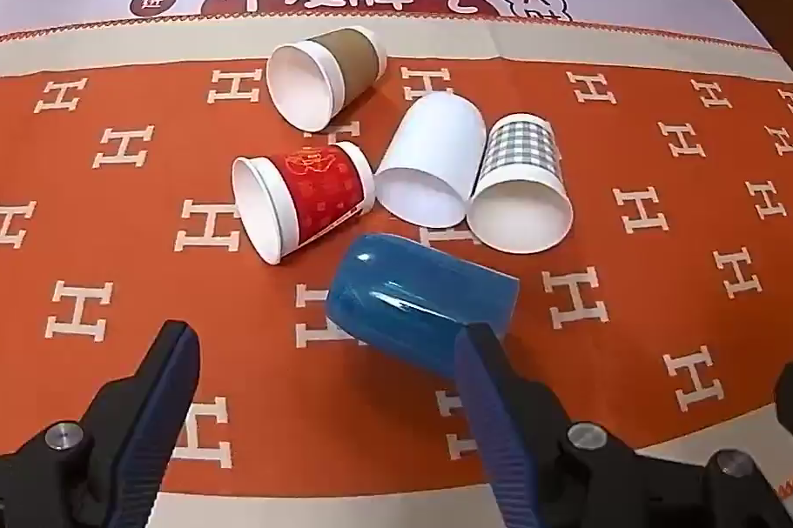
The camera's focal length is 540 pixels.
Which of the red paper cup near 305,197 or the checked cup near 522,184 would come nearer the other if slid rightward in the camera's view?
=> The red paper cup.
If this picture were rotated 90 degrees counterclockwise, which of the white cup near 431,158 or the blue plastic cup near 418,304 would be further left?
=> The white cup.
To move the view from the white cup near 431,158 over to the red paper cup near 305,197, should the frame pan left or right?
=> Left.
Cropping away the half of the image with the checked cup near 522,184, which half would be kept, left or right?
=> Left.
